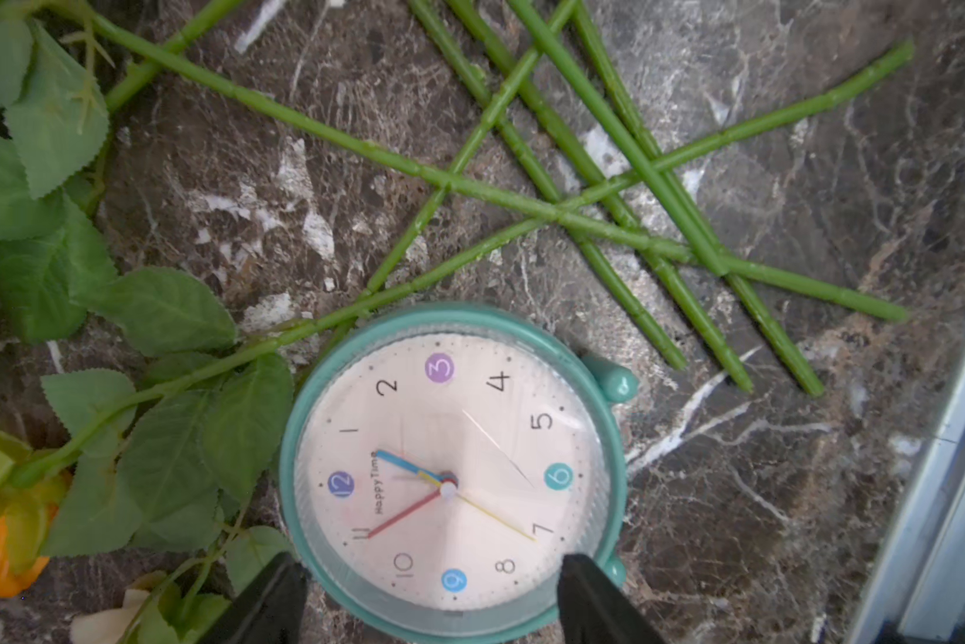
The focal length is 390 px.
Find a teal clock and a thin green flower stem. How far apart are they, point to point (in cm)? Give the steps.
Teal clock: pixel (453, 473), depth ≈ 13.3 cm
Thin green flower stem: pixel (621, 101), depth ≈ 13.9 cm
Gap across the image ≈ 13.5 cm
Depth gap = 13.9 - 13.3 = 0.6 cm
Straight-line distance = √(gap across the image² + depth gap²) = √(13.5² + 0.6²) = 13.5 cm
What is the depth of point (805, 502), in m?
0.172
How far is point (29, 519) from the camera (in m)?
0.165
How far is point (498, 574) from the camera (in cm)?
13.9
